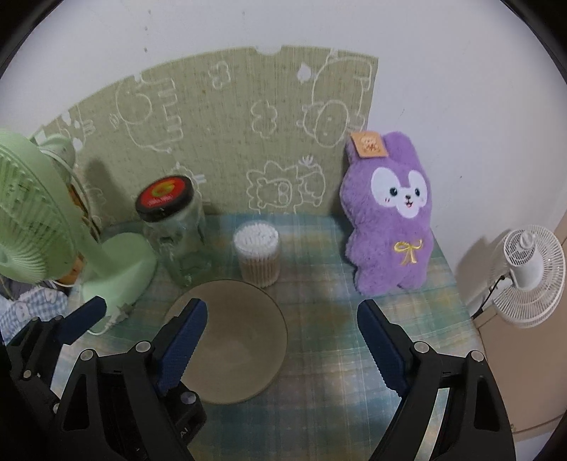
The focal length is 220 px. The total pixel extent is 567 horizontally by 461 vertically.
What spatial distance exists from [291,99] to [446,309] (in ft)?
1.213

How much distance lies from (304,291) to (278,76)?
282 mm

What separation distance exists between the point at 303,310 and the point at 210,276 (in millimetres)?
136

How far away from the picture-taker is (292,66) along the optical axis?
202mm

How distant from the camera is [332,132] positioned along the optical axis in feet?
0.885

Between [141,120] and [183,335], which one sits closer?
[183,335]

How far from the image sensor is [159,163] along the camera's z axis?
0.957ft

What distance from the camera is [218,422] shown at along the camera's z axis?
0.170m

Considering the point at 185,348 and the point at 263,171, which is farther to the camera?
the point at 263,171

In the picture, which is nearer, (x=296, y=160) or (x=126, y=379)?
(x=126, y=379)

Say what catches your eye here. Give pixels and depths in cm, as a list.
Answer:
- purple plush rabbit [390, 220]: 23.4 cm

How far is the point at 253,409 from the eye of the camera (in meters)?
0.184

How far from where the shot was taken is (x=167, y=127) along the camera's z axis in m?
0.250

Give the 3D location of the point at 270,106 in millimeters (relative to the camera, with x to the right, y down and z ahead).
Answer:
(-15, -176, 243)

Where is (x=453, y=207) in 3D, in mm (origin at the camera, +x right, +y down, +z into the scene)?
(371, -76, 360)

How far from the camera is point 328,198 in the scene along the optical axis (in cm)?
35.3

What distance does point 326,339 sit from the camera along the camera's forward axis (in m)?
0.240

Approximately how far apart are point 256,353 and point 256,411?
0.078 m
